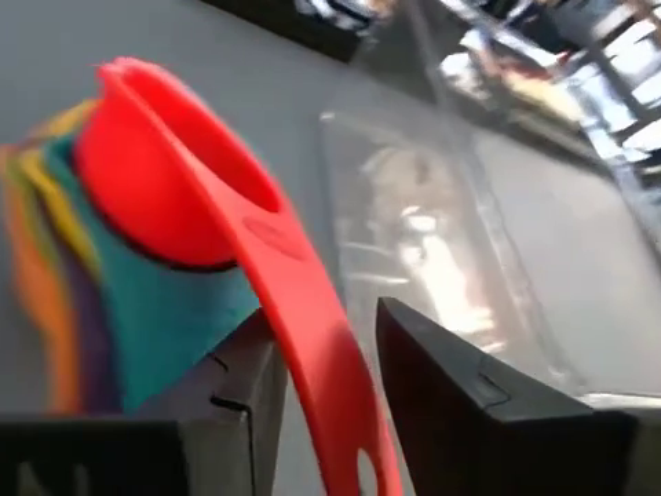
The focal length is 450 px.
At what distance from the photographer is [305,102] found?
0.30 meters

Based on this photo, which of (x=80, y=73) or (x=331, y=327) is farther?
(x=80, y=73)

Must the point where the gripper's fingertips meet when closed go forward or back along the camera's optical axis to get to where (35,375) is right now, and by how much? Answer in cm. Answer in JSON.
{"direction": "forward", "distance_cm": 2.9}

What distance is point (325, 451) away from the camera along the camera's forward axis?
74mm

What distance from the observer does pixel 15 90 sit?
7.31 inches

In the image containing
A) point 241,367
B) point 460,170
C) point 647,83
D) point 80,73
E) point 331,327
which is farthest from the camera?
point 647,83

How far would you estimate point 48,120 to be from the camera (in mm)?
187

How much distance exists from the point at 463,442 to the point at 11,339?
0.474 feet

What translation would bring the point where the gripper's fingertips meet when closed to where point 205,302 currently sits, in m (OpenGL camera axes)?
(-0.035, 0.005, -0.002)

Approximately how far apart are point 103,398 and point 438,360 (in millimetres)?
81

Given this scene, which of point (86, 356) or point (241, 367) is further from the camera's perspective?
point (86, 356)

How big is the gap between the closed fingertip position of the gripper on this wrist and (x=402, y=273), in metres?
0.16

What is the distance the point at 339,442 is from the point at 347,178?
22.3cm

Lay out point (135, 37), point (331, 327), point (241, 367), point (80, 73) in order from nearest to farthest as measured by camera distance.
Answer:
point (241, 367), point (331, 327), point (80, 73), point (135, 37)

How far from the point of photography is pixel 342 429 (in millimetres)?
79

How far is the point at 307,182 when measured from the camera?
0.26 meters

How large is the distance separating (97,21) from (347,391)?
0.25 m

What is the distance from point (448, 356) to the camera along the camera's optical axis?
0.249 feet

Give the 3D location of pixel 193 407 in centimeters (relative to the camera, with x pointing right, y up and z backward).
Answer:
(-1.8, -2.1, -5.8)

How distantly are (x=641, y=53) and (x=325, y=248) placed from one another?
3.65 metres

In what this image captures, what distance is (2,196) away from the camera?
6.28 inches

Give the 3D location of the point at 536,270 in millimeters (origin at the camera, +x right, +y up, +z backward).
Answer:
(163, -18, -367)

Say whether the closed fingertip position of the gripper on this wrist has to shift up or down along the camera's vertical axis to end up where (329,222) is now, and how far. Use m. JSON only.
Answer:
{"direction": "up", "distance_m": 0.033}

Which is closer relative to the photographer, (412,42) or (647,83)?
(412,42)

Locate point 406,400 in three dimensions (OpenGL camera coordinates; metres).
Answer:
(0.014, -0.029, -0.086)

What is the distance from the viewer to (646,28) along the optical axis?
2.99 meters

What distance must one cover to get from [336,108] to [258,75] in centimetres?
5.7
